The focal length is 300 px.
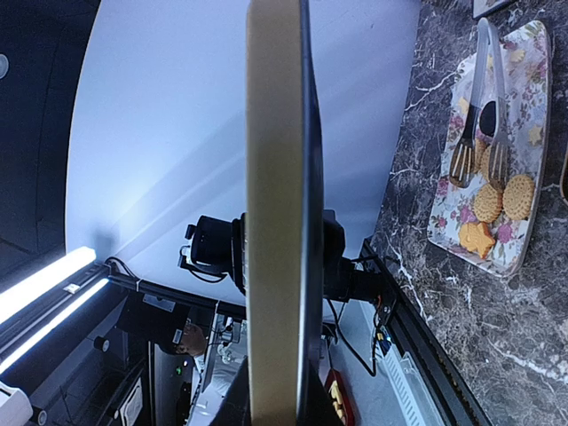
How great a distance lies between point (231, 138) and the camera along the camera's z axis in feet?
2.492

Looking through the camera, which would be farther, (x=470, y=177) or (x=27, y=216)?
(x=27, y=216)

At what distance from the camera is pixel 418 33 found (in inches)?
24.13

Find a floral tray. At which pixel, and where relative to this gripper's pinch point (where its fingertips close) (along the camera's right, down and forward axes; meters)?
(524, 89), offset (0.285, -0.195, 0.153)

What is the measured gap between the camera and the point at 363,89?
716 millimetres

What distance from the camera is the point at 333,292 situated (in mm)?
548

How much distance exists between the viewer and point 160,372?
5094mm

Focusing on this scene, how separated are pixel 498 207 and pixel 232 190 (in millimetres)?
628

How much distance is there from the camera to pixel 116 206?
81.1cm

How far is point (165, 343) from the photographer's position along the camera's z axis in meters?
0.912

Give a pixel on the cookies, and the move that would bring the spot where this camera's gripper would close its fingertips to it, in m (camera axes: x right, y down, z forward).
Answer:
(519, 197), offset (0.249, -0.068, 0.148)

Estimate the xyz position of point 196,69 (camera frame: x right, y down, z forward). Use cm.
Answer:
(-20.9, -37.9, 72.1)

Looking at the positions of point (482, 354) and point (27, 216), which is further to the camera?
point (27, 216)

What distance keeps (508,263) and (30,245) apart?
3532mm

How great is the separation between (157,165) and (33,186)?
2725 mm

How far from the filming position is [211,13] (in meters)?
0.687

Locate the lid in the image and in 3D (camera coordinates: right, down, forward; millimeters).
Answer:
[275, 177], at (0, -6, 52)

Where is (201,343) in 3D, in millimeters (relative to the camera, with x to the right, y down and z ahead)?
(-272, 473, 1014)

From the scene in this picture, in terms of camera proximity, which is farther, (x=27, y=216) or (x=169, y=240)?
(x=27, y=216)

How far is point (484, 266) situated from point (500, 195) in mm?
82
